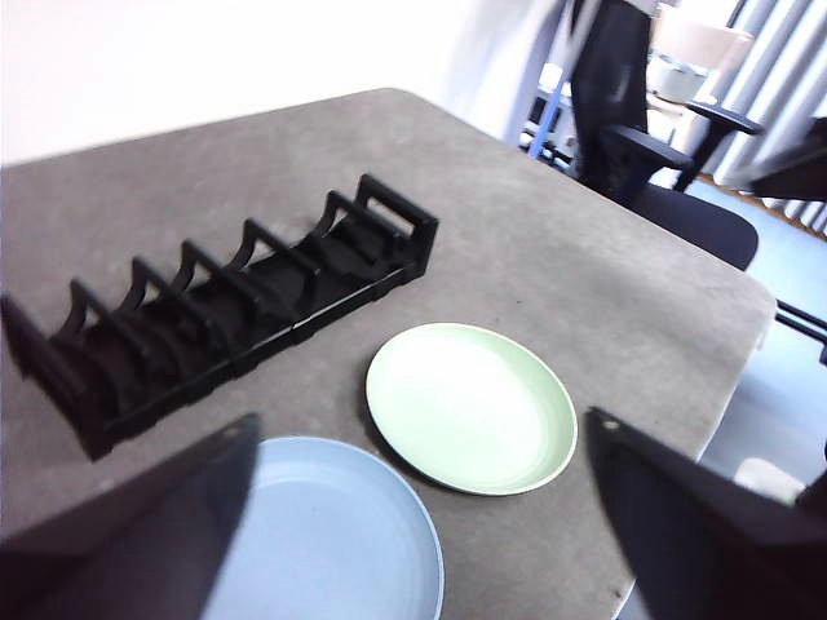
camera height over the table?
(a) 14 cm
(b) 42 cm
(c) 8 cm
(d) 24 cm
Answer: b
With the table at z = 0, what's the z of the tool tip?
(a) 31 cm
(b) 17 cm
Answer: a
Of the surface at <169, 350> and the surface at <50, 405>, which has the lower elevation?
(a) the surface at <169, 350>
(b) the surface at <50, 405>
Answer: b
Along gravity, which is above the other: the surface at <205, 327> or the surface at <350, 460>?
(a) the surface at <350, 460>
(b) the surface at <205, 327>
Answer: b
